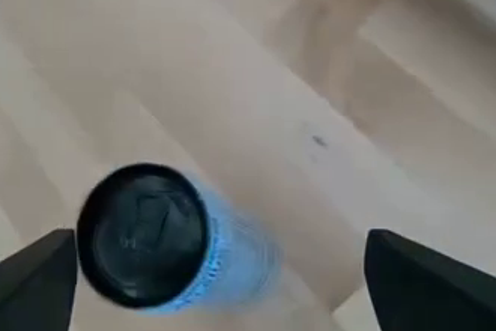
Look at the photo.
### Is the robot's tool lined up with the can at (176, 253), allowing 4.7 cm of error? (yes/no)
yes

